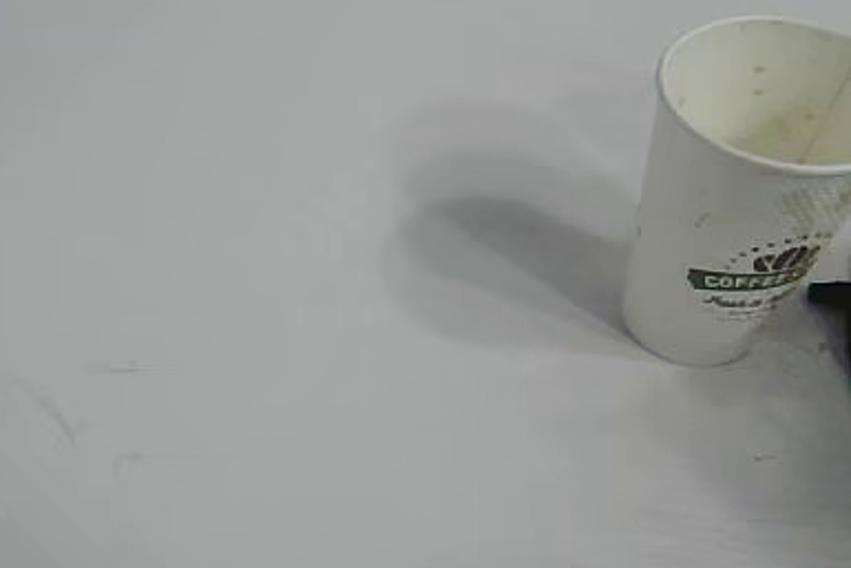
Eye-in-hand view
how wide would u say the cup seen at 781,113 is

approximately 0.075 m

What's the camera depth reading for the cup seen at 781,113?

approximately 0.448 m

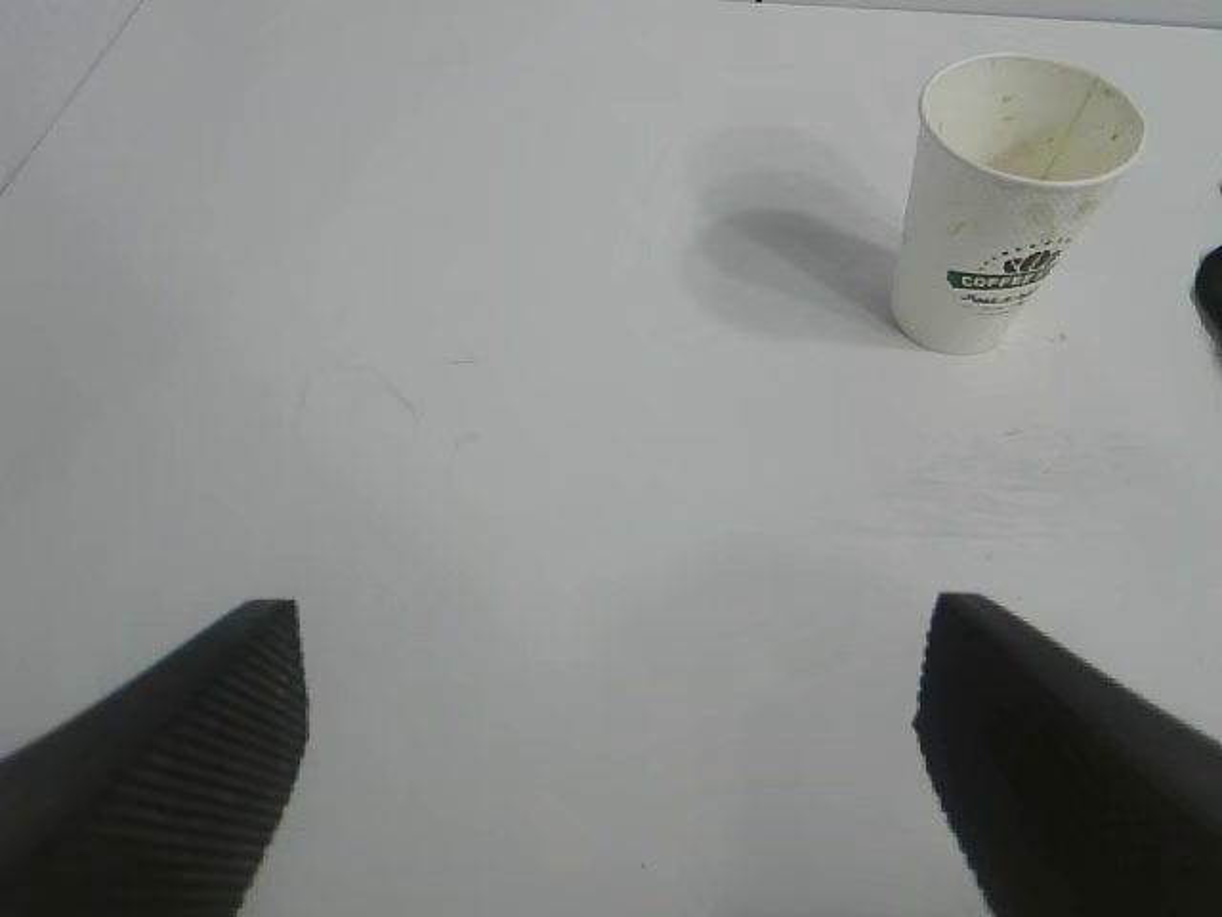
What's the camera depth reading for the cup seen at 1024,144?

approximately 0.449 m

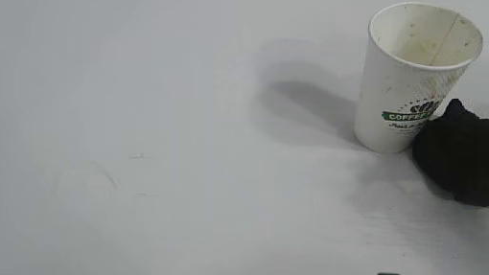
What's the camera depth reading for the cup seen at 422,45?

approximately 0.449 m

